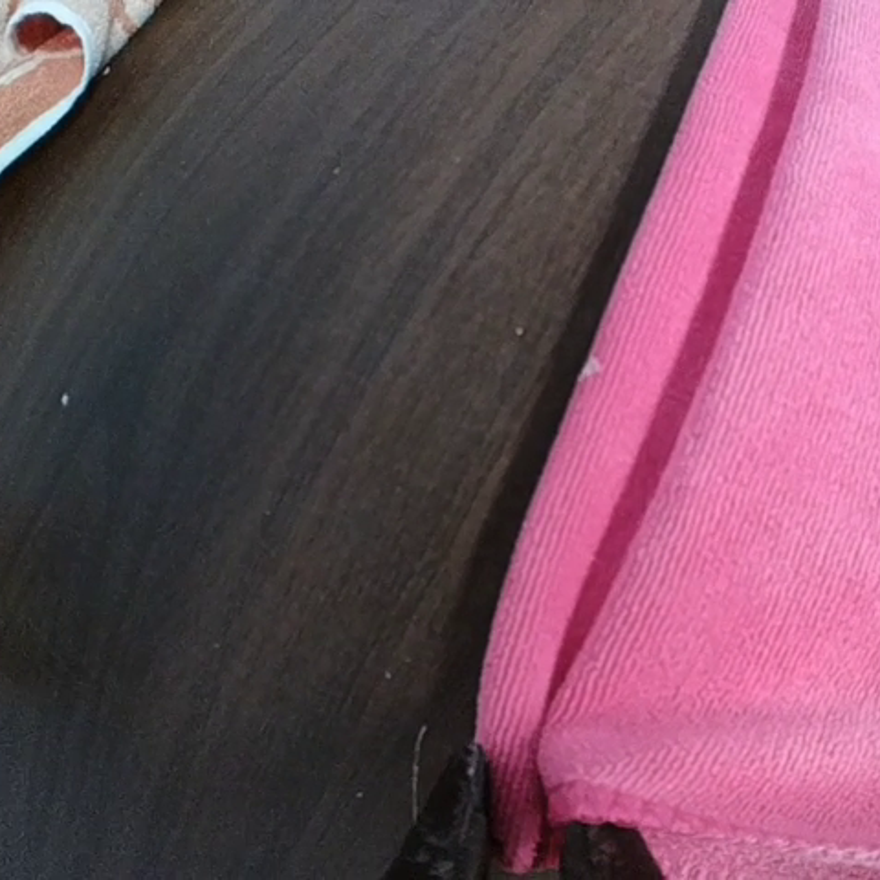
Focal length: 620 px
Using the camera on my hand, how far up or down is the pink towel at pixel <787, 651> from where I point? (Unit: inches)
Nudge it 0.8 inches up.

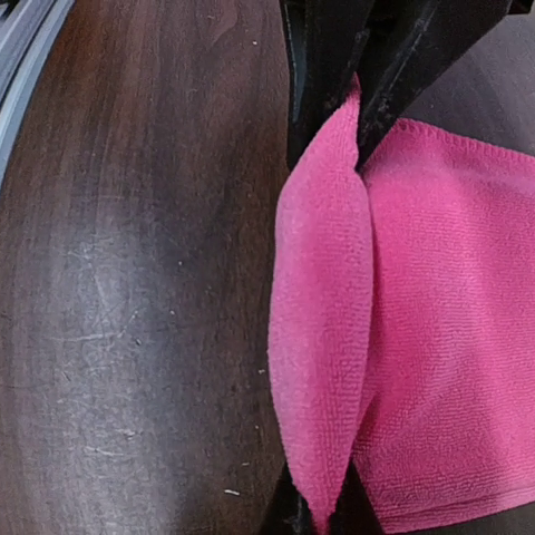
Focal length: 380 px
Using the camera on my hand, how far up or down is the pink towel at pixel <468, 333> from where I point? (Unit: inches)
Nudge it 0.7 inches up.

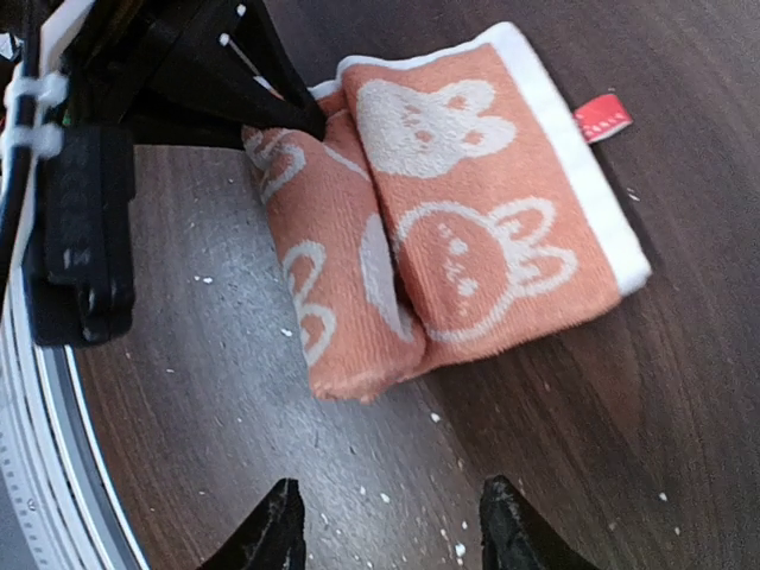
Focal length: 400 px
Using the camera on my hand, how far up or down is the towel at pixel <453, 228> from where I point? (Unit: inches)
Nudge it 1.9 inches up.

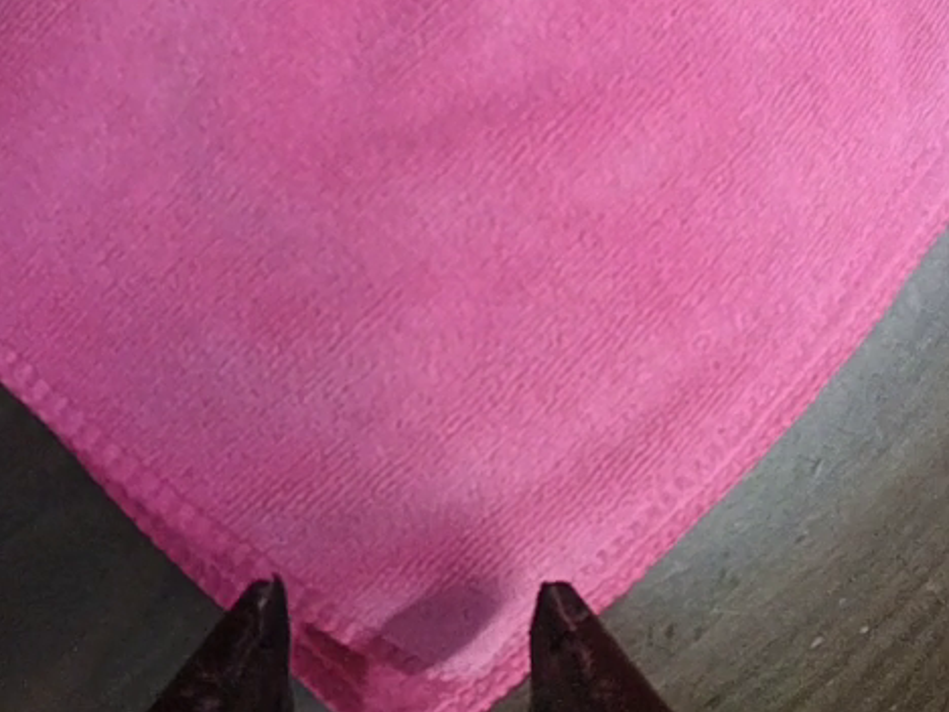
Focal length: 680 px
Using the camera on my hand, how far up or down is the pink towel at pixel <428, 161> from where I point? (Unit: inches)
Nudge it 2.3 inches up.

